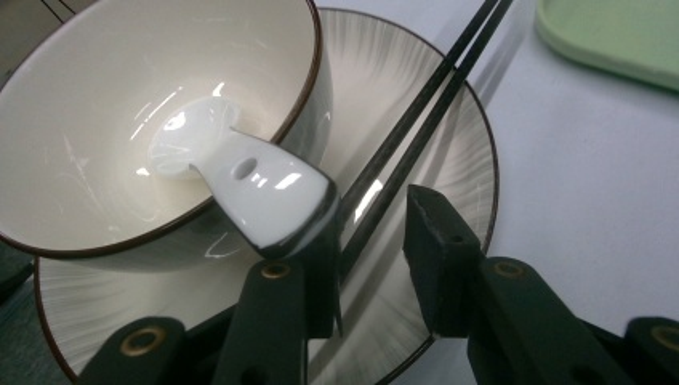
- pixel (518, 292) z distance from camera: 0.061 m
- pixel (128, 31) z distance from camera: 0.137 m
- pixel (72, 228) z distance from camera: 0.110 m
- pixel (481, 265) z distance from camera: 0.070 m
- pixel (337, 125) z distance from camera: 0.166 m
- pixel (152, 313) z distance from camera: 0.138 m
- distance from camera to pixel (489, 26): 0.186 m
